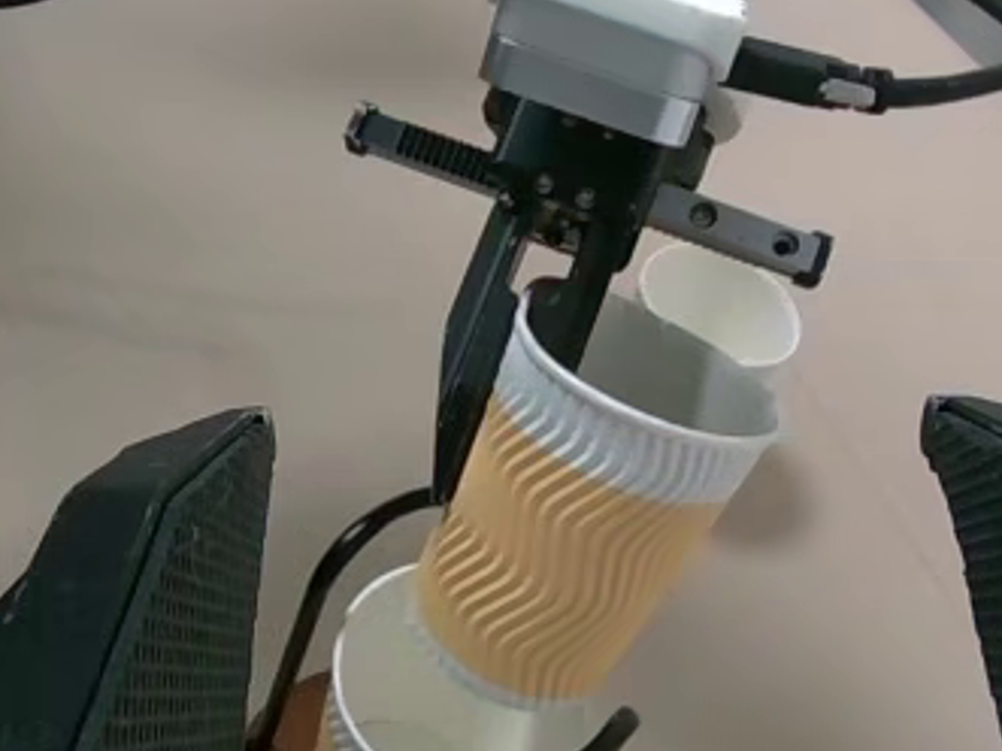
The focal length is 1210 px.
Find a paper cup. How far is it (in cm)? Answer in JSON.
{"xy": [597, 479], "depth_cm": 25.7}
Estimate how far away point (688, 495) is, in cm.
26.1
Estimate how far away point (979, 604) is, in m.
0.098
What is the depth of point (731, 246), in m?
0.299
